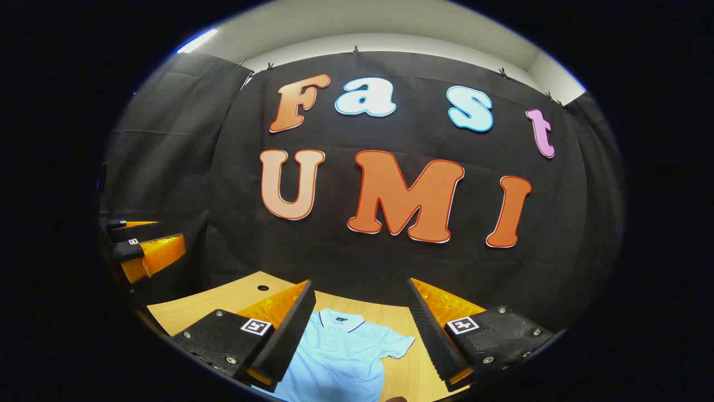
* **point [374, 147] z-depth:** 58.3cm
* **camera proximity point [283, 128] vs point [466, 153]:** Point [466, 153]
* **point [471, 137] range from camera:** 50.8cm
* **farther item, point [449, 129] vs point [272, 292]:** Point [272, 292]
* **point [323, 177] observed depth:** 63.5cm
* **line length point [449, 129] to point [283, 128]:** 66.0cm
